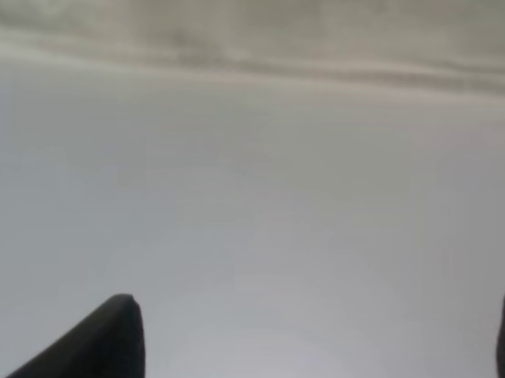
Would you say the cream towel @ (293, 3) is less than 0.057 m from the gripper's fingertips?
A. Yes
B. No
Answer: B. No
